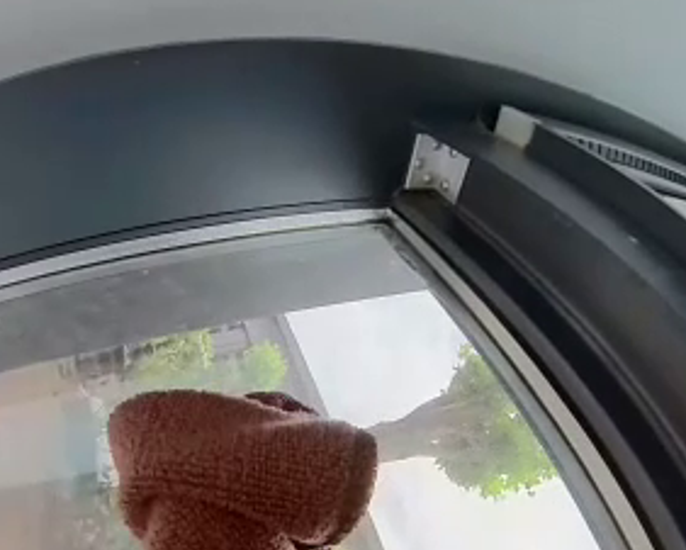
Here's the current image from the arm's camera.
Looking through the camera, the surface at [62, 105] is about 17.8 cm away.
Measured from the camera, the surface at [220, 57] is 20.8 cm away.
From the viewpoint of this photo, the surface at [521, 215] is 24.3 cm away.
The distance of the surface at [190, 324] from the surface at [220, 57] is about 16.6 cm.
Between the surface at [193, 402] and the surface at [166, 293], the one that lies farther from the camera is the surface at [166, 293].
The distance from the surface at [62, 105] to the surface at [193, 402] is 20.8 cm.
